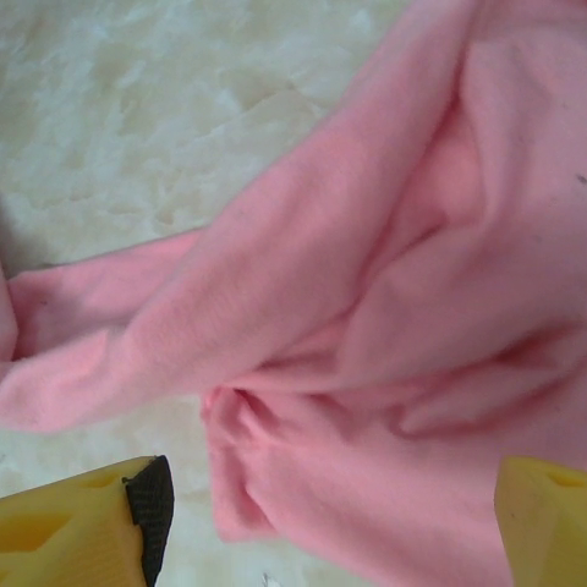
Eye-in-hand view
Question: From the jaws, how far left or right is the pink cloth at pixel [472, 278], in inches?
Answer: Right: 2.0 in

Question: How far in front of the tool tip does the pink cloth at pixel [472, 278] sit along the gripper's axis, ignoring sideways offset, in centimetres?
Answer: About 8.9 cm

